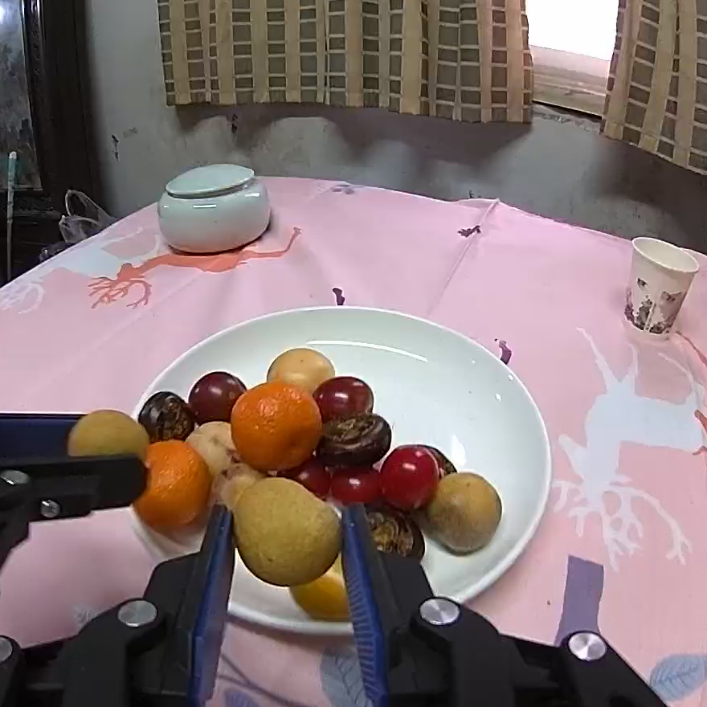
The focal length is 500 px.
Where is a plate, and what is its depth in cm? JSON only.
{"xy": [490, 383], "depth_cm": 31.7}
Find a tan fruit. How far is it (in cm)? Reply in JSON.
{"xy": [285, 529], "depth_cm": 11.2}
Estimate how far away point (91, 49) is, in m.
1.206
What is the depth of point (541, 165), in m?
0.892
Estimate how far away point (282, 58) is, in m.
0.994
